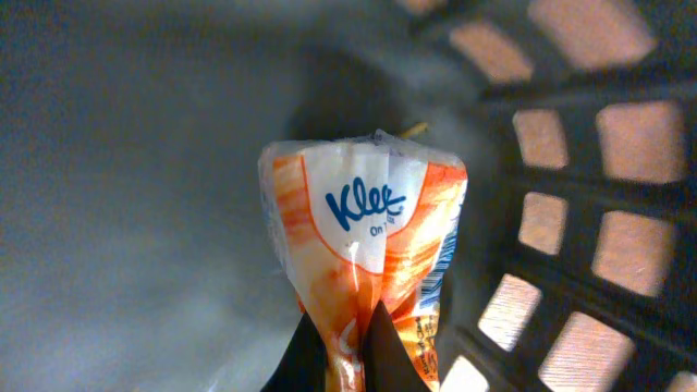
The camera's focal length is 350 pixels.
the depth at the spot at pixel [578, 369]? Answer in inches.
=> about 3.3 in
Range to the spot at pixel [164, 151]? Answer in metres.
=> about 0.081 m
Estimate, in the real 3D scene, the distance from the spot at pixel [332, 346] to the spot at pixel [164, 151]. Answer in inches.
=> about 2.3 in
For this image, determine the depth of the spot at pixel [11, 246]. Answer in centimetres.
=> about 7.7 cm
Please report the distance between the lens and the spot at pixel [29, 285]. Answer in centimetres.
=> about 8.0 cm
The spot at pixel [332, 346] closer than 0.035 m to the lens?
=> no
